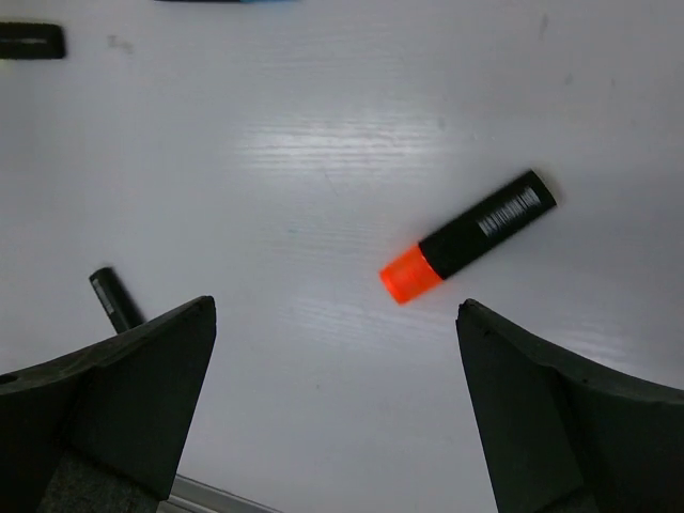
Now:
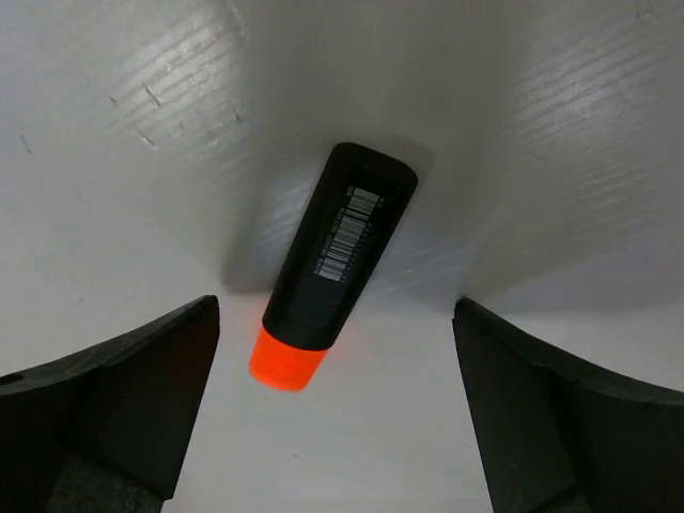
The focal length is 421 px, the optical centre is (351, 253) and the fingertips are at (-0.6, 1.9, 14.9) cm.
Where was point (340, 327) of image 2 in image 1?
[459, 268]
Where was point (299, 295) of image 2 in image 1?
[459, 231]
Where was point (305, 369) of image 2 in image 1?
[417, 286]
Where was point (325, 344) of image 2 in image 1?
[446, 273]
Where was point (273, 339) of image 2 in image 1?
[418, 249]
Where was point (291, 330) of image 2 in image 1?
[432, 251]
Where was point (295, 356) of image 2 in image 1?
[421, 270]
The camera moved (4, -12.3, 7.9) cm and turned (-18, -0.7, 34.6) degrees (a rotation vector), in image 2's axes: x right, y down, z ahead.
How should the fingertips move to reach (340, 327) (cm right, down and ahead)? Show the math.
Match in image 1: (459, 268)
Lens distortion: small
Without the rotation = (459, 268) rotated by (18, 0.7, -34.6) degrees = (419, 69)
Parallax in y = 69 - 327 = -258 px
Pixels from centre = 69 - 253 = -184 px
Depth = (focal length * move down - pixels from centre * move ahead) / parallax = (421 * (-12.3) - (-184) * 7.9) / (-258) = (-5178.3 - (-1453.6)) / (-258) = -3724.7 / (-258) = 14.4 cm
Right of the camera = (x - centre x) * depth / focal length = (340 - 351) * 14.4 / 421 = -0.4 cm
Down from the camera = (y - centre y) * depth / focal length = (327 - 253) * 14.4 / 421 = 2.5 cm
From the fingertips = (right, down, depth) - fingertips = (-0.4, 2.5, 14.4) - (-0.6, 1.9, 14.9) = (0.2, 0.6, -0.5) cm
Between the fingers? yes
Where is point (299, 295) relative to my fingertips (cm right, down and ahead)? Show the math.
Match in image 1: (459, 231)
Lens distortion: small
Without the rotation = (459, 231) rotated by (18, 0.7, -34.6) degrees = (398, 32)
Parallax in y = 32 - 295 = -263 px
Pixels from centre = 32 - 253 = -221 px
Depth = (focal length * move down - pixels from centre * move ahead) / parallax = (421 * (-12.3) - (-221) * 7.9) / (-263) = (-5178.3 - (-1745.9)) / (-263) = -3432.4 / (-263) = 13.1 cm
Right of the camera = (x - centre x) * depth / focal length = (299 - 351) * 13.1 / 421 = -1.6 cm
Down from the camera = (y - centre y) * depth / focal length = (295 - 253) * 13.1 / 421 = 1.3 cm
From the fingertips = (right, down, depth) - fingertips = (-1.6, 1.3, 13.1) - (-0.6, 1.9, 14.9) = (-1.0, -0.6, -1.8) cm
Between the fingers? no
